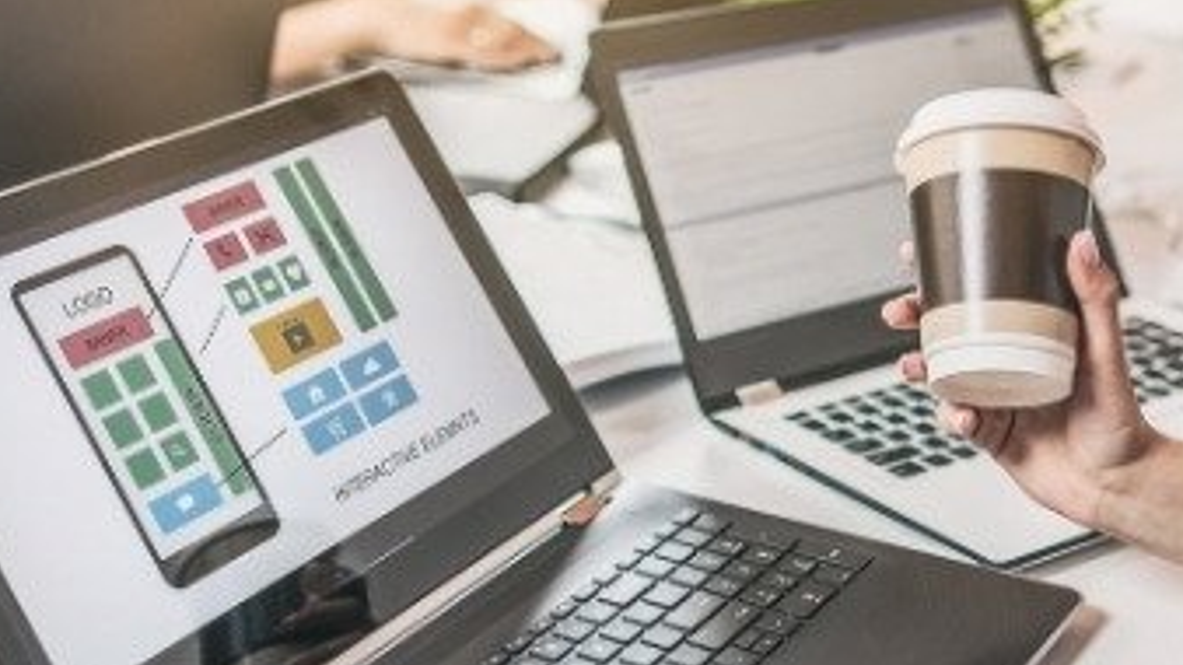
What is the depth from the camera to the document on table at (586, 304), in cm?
150.3
